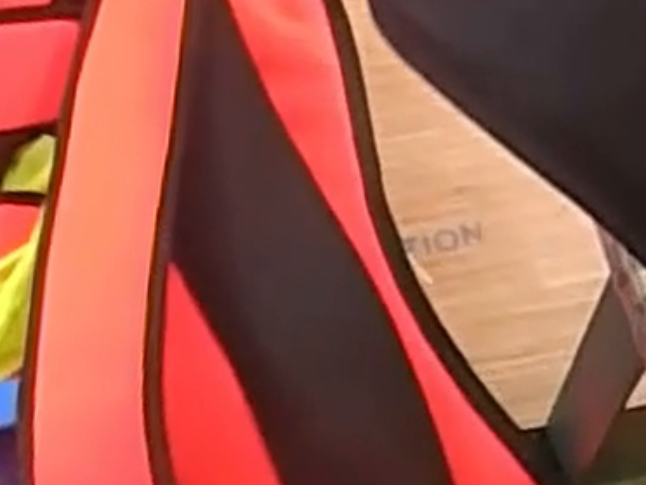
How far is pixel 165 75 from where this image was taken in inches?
27.43

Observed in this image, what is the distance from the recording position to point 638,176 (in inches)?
10.68

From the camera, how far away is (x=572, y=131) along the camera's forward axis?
0.292 m

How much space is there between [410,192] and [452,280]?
56 mm

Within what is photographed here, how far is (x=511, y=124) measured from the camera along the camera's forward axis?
31.2 cm

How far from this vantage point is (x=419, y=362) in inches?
23.03

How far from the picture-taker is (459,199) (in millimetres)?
667

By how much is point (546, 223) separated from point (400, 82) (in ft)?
0.351

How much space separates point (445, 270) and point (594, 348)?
12.4cm

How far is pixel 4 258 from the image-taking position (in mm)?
748

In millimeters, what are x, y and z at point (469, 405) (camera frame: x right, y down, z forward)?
(63, 69, 567)

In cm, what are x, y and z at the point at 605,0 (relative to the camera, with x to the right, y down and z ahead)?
(6.4, -5.4, 30.7)

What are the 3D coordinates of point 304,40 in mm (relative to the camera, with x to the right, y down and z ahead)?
(-9, -100, 685)

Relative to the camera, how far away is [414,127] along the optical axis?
0.688 m

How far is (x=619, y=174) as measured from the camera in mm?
276
